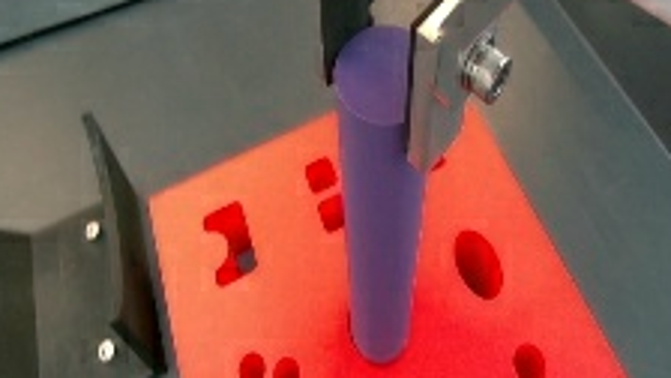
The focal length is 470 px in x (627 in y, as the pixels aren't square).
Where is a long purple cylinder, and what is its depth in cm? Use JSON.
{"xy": [381, 190], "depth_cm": 16.2}
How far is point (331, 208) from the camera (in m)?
0.317
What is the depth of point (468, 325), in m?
0.274
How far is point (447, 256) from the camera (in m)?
0.293
